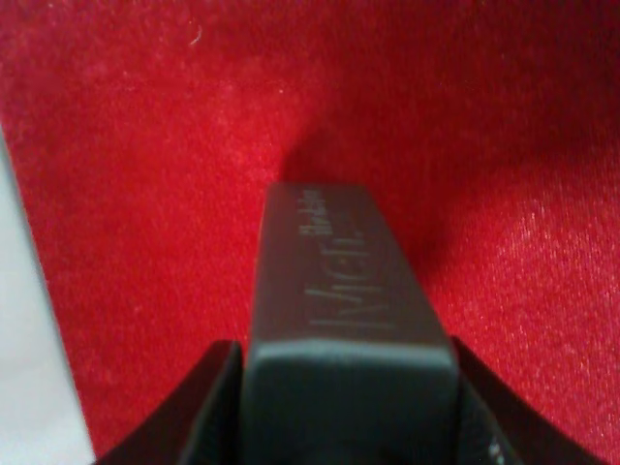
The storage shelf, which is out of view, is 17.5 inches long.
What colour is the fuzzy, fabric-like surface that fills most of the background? It is a deep, bright red.
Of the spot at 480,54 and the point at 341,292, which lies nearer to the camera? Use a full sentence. Of the spot at 480,54 and the point at 341,292, nearest the camera position is the point at 341,292.
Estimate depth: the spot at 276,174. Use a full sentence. The camera is separated from the spot at 276,174 by 7.9 inches.
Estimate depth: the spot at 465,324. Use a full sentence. The spot at 465,324 is at a depth of 7.6 inches.
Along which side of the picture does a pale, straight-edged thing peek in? The left side
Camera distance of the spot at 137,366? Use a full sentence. The camera sees the spot at 137,366 at a depth of 9.5 inches.
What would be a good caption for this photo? A close-up of a dark, blocky object with faint lettering above a fuzzy surface.
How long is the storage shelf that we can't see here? 17.5 inches
